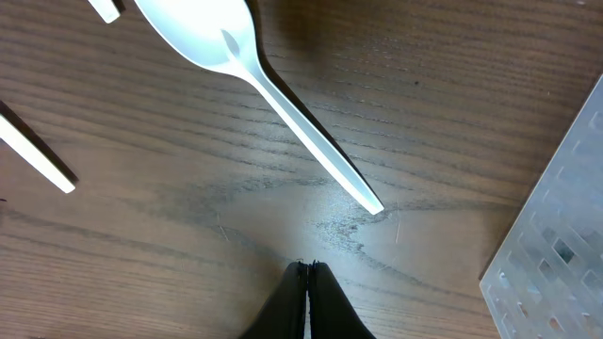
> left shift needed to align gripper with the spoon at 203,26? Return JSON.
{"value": true}
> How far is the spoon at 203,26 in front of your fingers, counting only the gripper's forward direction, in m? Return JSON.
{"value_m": 0.07}
